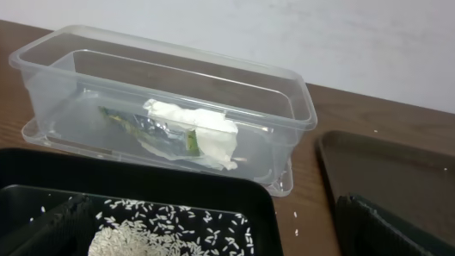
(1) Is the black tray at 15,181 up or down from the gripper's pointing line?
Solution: down
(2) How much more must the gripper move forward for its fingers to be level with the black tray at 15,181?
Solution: 13.9 centimetres
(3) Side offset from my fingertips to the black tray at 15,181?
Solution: left 19.3 centimetres
